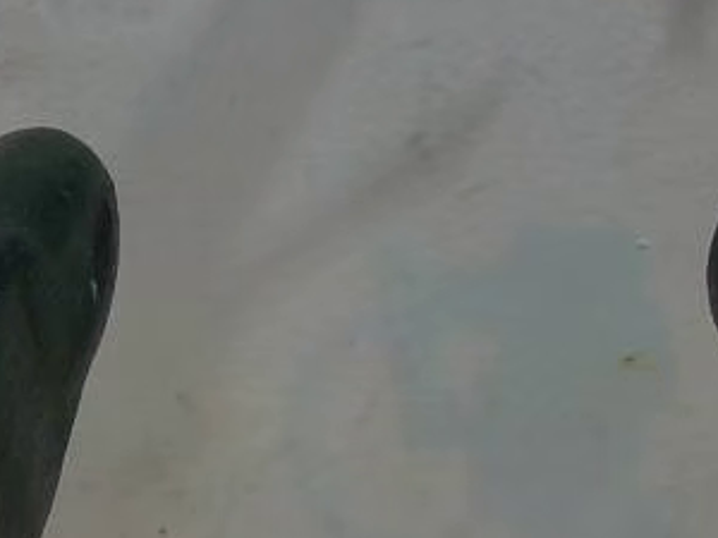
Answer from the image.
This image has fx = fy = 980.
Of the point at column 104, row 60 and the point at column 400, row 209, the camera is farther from the point at column 400, row 209.
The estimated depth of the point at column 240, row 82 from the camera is thirty-four centimetres.
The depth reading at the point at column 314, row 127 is thirty-five centimetres.
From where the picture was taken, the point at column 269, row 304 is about forty centimetres away.
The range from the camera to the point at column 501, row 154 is thirty-seven centimetres.
